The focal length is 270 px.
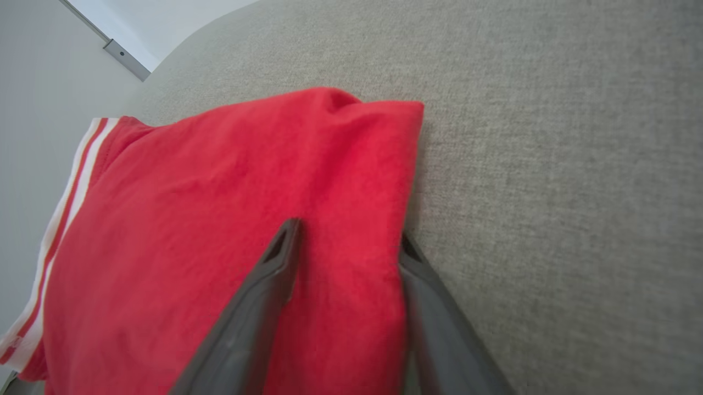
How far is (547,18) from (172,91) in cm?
26.1

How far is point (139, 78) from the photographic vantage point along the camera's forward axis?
2.384 ft

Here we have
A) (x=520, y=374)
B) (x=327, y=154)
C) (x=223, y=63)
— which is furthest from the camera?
(x=223, y=63)

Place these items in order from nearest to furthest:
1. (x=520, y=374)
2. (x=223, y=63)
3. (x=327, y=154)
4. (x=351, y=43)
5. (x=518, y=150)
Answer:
1. (x=520, y=374)
2. (x=518, y=150)
3. (x=327, y=154)
4. (x=351, y=43)
5. (x=223, y=63)

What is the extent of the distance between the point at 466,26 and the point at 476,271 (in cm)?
9.9

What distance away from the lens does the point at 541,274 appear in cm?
6.1

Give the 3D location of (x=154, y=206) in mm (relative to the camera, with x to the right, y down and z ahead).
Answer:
(-100, 6, 135)

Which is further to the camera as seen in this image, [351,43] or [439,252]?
[351,43]

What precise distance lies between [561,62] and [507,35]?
2.3 cm

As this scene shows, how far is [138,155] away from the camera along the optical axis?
0.161 m

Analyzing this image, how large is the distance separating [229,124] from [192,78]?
12.6cm

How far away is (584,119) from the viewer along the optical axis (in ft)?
0.237

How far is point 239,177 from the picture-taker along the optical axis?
0.394 feet

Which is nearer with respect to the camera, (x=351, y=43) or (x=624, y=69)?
(x=624, y=69)

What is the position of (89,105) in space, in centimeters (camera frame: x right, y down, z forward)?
(-66.5, -22.8, 65.7)

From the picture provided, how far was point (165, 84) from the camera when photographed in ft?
0.802

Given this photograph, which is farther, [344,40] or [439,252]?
[344,40]

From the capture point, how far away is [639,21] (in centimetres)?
7.9

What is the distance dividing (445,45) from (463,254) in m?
0.084

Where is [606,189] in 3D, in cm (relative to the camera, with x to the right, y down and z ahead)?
(6.1, -0.1, 6.3)

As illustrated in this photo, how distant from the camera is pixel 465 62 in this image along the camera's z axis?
3.87 inches

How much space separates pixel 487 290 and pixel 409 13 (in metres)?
0.128

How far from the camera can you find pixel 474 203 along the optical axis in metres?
0.074
